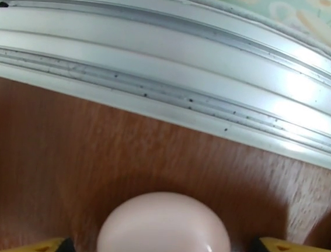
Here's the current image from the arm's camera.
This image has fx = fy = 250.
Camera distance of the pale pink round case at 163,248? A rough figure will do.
7 cm.
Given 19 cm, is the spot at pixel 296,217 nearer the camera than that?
Yes.
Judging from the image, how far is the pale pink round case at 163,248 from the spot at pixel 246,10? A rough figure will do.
13 cm.
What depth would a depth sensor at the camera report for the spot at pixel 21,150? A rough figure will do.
9 cm.
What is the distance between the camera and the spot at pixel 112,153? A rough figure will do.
9 cm.
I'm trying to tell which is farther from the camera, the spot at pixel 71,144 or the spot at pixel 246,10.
The spot at pixel 246,10.
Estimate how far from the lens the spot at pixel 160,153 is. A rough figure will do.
9 cm.
